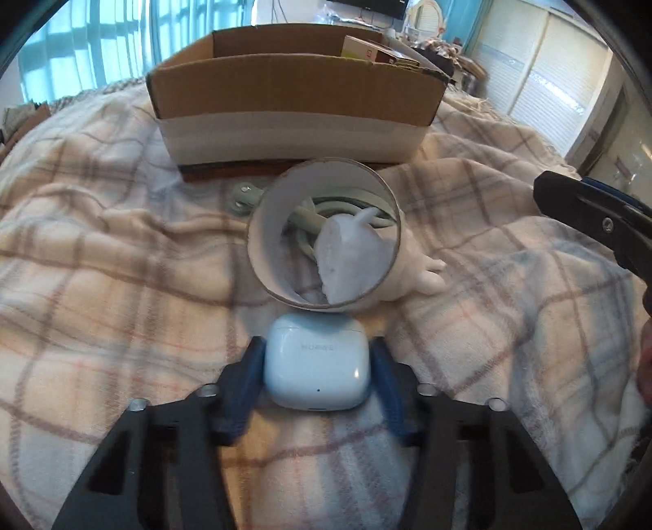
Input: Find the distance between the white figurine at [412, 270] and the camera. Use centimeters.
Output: about 13.0 centimeters
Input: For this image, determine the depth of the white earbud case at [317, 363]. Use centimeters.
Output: about 9.9 centimeters
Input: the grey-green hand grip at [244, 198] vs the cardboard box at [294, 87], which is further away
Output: the grey-green hand grip
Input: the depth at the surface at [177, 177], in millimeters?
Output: about 190 millimeters
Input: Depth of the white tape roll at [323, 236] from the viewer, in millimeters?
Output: about 141 millimeters
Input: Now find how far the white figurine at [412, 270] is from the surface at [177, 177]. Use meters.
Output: about 0.208 meters
